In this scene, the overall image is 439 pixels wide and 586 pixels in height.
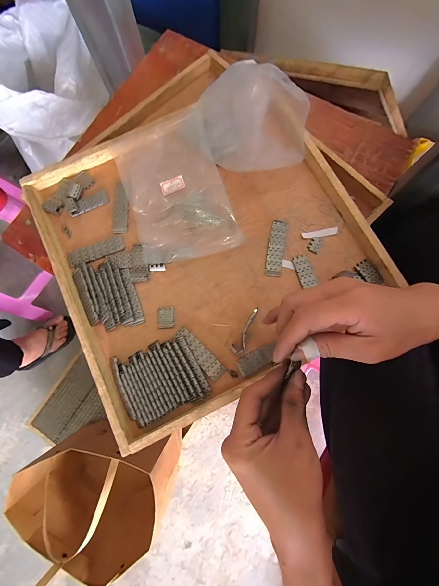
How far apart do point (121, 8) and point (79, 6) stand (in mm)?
77

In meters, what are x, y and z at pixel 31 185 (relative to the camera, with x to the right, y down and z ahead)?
(-0.274, -0.156, 0.365)

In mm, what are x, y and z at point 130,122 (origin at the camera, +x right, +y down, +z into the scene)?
(-149, -284, 418)

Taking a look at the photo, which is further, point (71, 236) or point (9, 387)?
point (9, 387)

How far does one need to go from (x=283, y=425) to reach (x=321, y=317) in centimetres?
8.5

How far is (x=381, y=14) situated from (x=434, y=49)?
0.523 feet

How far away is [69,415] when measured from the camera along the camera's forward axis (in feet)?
2.300

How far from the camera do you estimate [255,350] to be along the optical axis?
12.65 inches

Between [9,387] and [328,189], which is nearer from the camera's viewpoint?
[328,189]

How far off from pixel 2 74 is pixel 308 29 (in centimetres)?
81.5

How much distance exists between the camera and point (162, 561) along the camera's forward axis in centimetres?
75.7

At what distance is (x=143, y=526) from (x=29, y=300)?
69.4 centimetres

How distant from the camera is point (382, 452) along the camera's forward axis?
0.336 m

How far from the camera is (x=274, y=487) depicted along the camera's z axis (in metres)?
0.165

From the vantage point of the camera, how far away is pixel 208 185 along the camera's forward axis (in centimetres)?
36.5

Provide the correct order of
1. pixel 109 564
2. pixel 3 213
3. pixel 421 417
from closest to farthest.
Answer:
pixel 421 417 → pixel 109 564 → pixel 3 213

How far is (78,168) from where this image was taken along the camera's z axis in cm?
37.6

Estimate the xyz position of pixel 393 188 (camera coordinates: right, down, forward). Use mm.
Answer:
(285, -172, 411)

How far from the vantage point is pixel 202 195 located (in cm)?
36.6

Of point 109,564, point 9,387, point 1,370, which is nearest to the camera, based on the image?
point 109,564

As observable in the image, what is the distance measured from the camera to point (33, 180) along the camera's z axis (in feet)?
1.189

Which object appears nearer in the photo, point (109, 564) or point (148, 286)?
point (148, 286)

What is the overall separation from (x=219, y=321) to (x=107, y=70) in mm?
554
